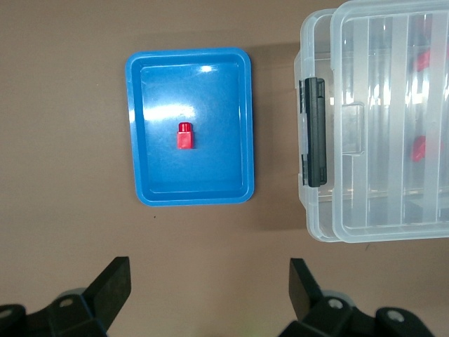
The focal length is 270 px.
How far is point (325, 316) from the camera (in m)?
0.10
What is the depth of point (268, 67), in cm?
59.5
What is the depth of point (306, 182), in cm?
46.7
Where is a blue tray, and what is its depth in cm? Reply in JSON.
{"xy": [200, 87], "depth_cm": 60.0}
